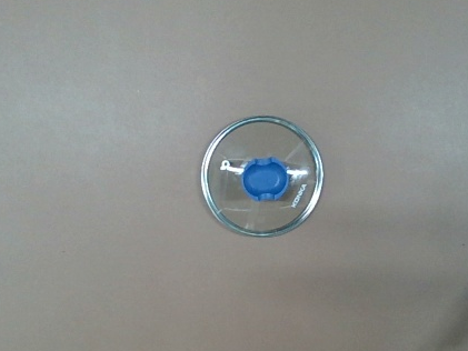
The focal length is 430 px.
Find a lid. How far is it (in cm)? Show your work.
Position in the image: (261, 170)
Edges: (201, 176), (322, 176)
Apparent size = 322 - 201 = 121 px
True size: about 17.4 cm
Depth = focal length * true size / apparent size = 430 * 17.4 / 121 = 61.8 cm
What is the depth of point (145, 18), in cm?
58.3
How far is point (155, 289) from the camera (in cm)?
65.2
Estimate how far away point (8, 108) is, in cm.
60.5
